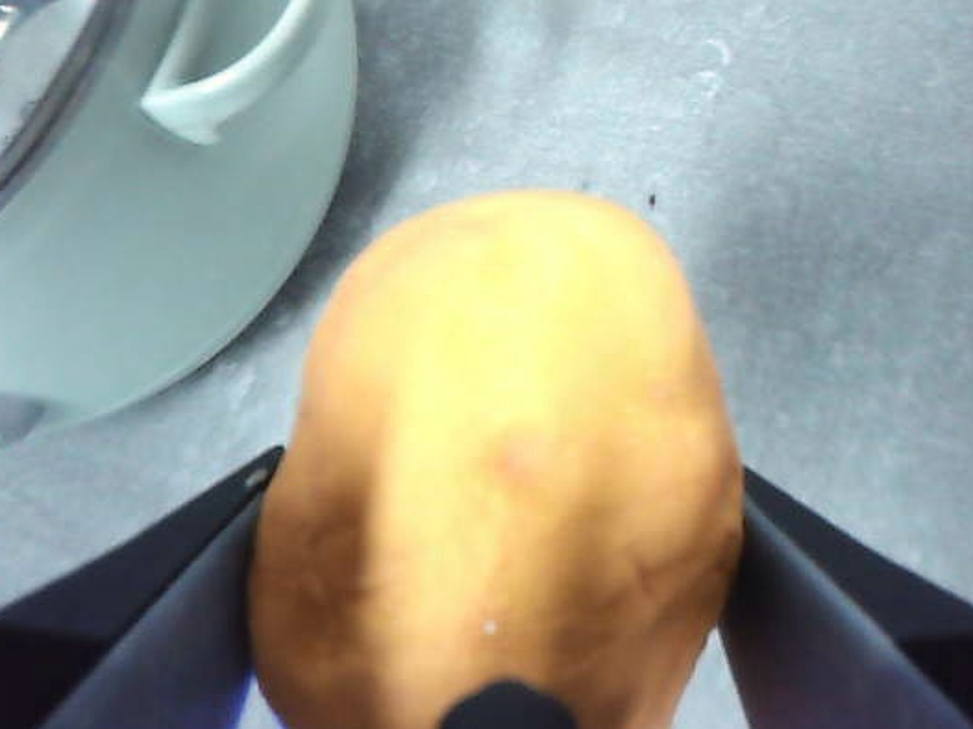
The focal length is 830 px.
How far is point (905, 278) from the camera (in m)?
0.265
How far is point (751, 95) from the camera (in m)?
0.289
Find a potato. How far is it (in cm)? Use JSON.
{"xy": [498, 457], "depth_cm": 8.3}
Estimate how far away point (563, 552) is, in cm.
8.1
